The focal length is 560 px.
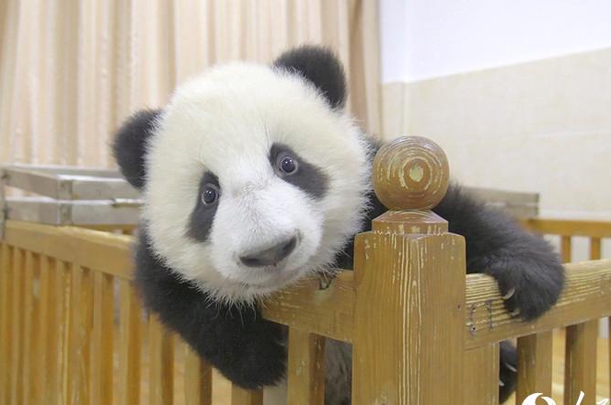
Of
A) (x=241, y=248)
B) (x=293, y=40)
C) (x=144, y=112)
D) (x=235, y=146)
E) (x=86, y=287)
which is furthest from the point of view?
(x=293, y=40)

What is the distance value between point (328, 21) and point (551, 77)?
98 centimetres

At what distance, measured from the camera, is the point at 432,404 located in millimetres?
481

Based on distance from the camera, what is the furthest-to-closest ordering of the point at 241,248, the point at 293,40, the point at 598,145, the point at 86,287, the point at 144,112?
the point at 293,40 > the point at 598,145 > the point at 86,287 > the point at 144,112 > the point at 241,248

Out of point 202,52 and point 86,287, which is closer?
point 86,287

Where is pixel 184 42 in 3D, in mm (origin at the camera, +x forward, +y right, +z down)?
(2057, -440, -582)

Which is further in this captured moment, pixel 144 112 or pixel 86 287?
pixel 86 287

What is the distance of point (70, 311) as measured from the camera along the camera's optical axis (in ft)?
3.79

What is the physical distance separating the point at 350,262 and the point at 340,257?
0.07 ft

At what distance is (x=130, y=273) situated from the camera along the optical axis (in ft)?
2.98

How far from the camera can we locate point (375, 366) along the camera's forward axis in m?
0.50

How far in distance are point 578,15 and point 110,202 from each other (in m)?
1.71

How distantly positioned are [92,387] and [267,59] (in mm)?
1553

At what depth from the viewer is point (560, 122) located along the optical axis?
6.64 ft

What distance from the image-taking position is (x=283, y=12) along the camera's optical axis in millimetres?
2283

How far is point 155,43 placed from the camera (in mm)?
2003

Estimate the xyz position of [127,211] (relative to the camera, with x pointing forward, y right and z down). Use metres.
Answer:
(1.45, -0.46, 0.02)

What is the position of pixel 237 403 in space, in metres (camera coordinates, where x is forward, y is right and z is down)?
(0.72, -0.09, 0.26)

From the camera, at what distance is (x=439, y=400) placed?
487 millimetres

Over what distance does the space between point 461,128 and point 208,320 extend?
74.6 inches

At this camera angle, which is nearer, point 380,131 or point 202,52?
point 202,52

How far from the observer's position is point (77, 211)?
1.28 meters

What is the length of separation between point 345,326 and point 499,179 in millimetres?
1840
